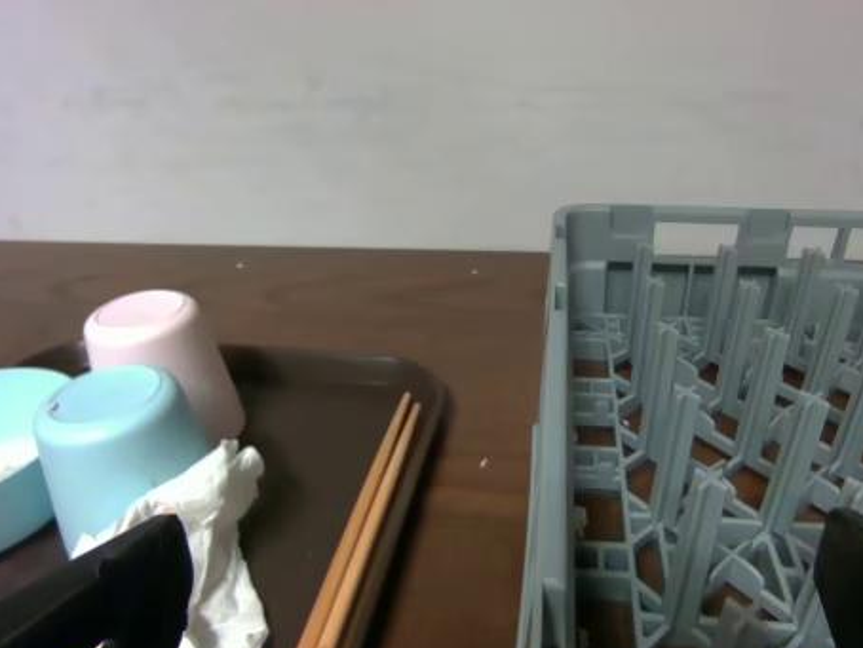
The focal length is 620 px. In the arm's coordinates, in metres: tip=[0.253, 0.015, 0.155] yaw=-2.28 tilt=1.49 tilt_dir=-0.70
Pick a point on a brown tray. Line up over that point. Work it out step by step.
Brown tray: at (322, 398)
Spot straight below the gripper: below the picture
Gap right in the picture ≈ -0.124 m
Gap up in the picture ≈ 0.265 m
Picture right, in the arm's axes = (cos(yaw), sin(yaw)) = (cos(-2.28), sin(-2.28)) = (-0.651, -0.759)
Picture up, in the arm's axes = (-sin(yaw), cos(yaw)) = (0.759, -0.651)
Move = gap right * picture right + gap up * picture up = -0.124 * (-0.651, -0.759) + 0.265 * (0.759, -0.651) = (0.282, -0.078) m
Goal = tip + move = (0.253, 0.015) + (0.282, -0.078) = (0.535, -0.063) m
Distance to move = sqrt(0.282^2 + (-0.078)^2) = 0.293 m
Lined up before moving (within 0.02 m)? 0.293 >= 0.02, so no
